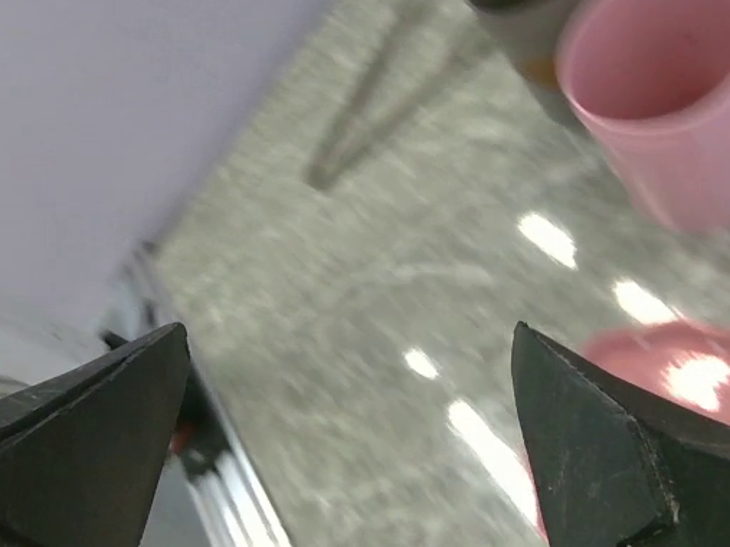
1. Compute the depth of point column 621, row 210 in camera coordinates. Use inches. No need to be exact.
18 inches
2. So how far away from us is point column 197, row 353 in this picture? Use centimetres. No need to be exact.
72 centimetres
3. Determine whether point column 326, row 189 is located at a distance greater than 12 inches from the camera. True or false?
true
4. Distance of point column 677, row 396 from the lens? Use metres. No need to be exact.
0.38 metres
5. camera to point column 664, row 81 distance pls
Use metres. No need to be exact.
0.38 metres
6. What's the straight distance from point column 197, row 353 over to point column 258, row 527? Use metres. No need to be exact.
0.24 metres
